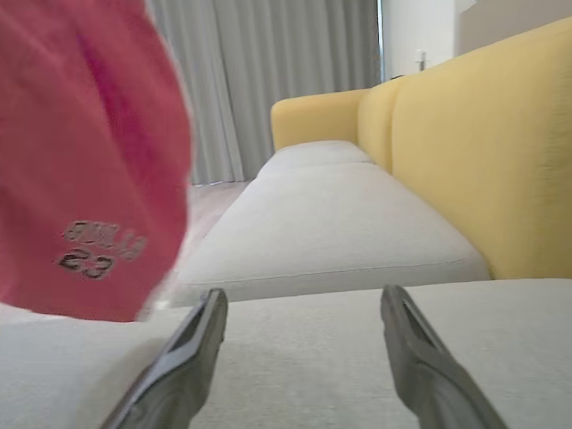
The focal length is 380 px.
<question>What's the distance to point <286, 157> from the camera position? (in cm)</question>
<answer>~204.6cm.</answer>
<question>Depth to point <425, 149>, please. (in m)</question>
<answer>~1.079m.</answer>
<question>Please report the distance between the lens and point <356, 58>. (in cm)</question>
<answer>~351.1cm.</answer>
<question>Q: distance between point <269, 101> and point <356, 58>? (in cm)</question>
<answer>~85.3cm.</answer>
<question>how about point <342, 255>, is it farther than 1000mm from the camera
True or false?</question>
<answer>False.</answer>
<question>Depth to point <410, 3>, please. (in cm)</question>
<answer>~236.9cm.</answer>
